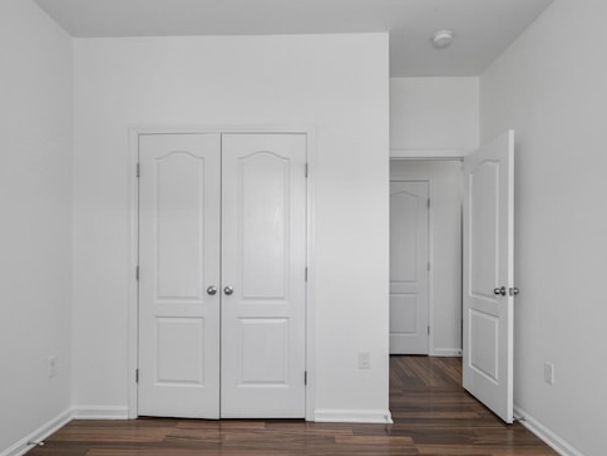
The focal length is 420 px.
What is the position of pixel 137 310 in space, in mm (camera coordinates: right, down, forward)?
(-1206, 603, 3003)

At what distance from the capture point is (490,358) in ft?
10.3

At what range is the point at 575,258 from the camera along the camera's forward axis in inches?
97.5

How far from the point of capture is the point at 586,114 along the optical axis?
7.95 ft

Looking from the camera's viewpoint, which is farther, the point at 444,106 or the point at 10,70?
the point at 444,106

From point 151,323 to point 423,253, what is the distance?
3246mm

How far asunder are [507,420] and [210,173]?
269 cm

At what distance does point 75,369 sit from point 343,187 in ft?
7.67

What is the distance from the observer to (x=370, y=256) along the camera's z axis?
3.02m

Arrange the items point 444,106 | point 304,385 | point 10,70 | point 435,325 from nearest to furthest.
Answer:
point 10,70
point 304,385
point 444,106
point 435,325

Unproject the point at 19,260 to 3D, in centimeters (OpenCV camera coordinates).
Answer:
(-168, 19, 245)

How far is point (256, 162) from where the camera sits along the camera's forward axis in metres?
3.04

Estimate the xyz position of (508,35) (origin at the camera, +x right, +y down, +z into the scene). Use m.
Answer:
(1.49, -1.39, 3.16)

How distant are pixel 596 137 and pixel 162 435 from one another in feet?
10.3

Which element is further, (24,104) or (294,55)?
(294,55)

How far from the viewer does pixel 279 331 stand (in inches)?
118

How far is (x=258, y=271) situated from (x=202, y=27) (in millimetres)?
1758

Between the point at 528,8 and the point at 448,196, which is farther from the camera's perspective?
the point at 448,196

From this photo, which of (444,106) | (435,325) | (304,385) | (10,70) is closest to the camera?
(10,70)

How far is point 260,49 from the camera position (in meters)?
3.09

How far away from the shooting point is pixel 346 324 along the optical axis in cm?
300

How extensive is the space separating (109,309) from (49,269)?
0.49m

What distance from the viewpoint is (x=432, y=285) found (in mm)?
4968
